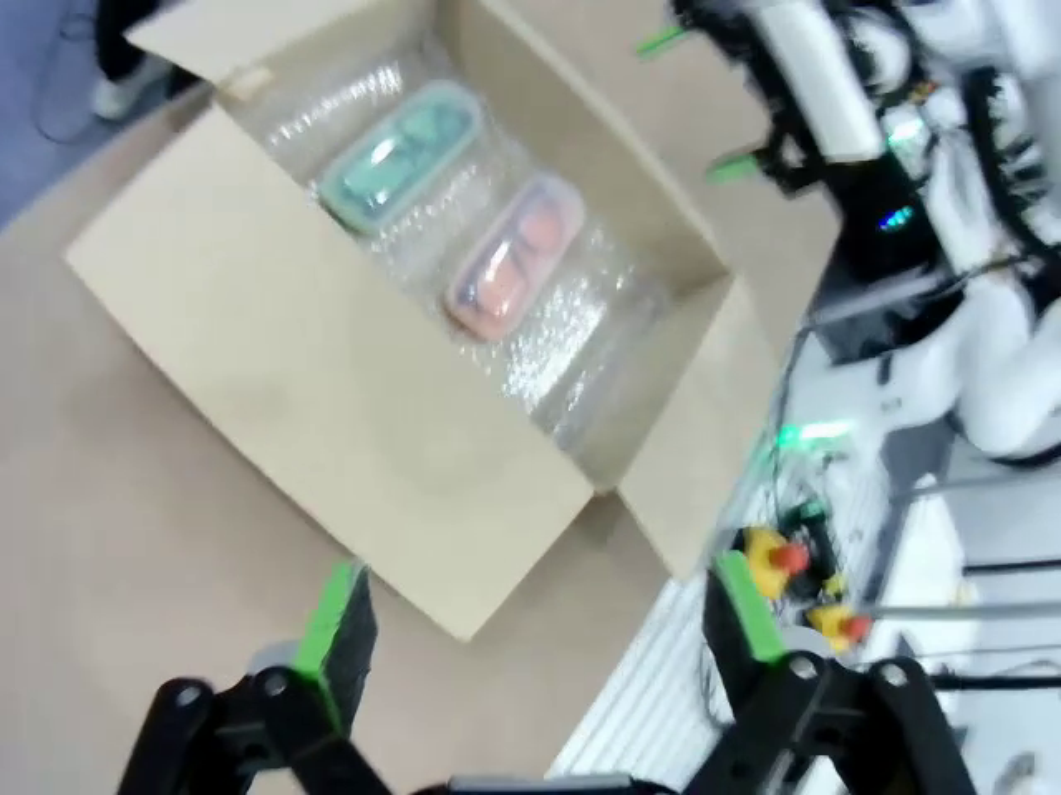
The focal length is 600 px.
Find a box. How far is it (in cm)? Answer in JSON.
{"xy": [229, 277], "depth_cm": 30.2}
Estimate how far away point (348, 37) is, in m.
0.375
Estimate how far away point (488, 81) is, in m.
0.487
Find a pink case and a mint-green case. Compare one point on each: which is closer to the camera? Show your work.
Pink case: at (494, 289), depth ≈ 47.7 cm
Mint-green case: at (377, 178), depth ≈ 42.0 cm
Compare the depths: 42.0 < 47.7
Answer: mint-green case
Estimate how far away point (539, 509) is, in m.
0.372
